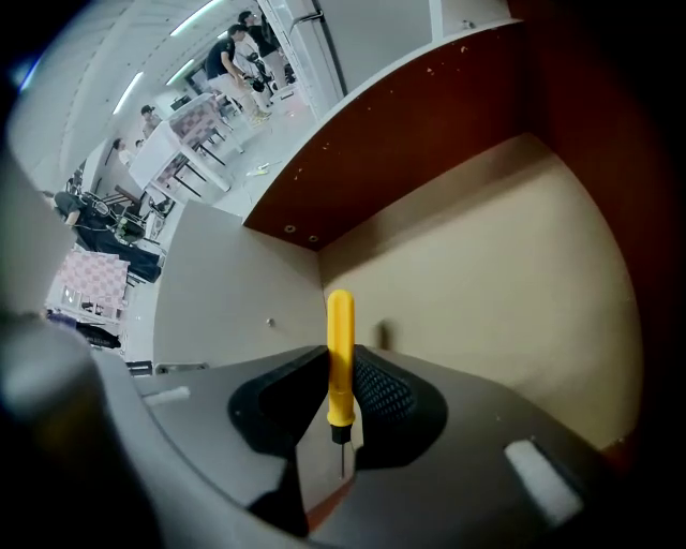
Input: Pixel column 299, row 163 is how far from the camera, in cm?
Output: 9.9
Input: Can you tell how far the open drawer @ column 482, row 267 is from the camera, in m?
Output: 0.094
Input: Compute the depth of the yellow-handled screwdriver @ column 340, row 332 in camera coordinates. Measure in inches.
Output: 4.2
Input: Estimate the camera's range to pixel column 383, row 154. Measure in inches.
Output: 4.0
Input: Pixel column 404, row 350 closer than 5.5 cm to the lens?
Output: no
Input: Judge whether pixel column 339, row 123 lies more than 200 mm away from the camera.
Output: no
